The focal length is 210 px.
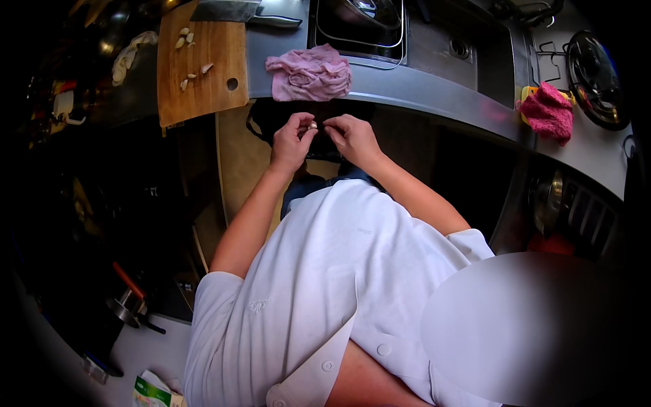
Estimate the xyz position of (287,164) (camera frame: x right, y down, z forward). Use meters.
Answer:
(-0.069, -0.081, 0.401)

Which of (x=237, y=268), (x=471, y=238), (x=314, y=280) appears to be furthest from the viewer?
(x=237, y=268)

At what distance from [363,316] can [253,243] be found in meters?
0.255

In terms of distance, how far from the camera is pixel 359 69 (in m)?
0.395

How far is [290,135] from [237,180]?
103.6 centimetres

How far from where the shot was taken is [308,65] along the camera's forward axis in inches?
14.49

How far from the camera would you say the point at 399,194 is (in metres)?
0.390

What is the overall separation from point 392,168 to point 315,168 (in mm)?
958

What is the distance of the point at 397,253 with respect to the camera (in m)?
0.222

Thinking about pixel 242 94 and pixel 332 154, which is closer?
pixel 242 94

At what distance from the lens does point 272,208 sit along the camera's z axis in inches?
15.82

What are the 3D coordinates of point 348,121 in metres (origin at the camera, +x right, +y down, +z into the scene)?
(0.051, -0.164, 0.381)

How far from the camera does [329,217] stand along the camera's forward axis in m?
0.285

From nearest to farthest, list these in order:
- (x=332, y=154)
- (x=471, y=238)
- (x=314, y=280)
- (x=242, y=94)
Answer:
(x=314, y=280) < (x=471, y=238) < (x=242, y=94) < (x=332, y=154)

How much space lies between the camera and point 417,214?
0.378 m

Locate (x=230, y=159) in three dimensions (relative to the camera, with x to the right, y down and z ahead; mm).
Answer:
(-587, -293, 1217)

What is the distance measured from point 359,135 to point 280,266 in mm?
278

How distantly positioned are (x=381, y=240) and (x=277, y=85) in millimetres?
379

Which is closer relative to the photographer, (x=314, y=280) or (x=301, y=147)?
(x=314, y=280)

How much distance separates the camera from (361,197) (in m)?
0.328

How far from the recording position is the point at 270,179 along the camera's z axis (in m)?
0.395

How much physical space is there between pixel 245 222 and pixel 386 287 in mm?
282

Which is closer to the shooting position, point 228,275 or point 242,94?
point 228,275
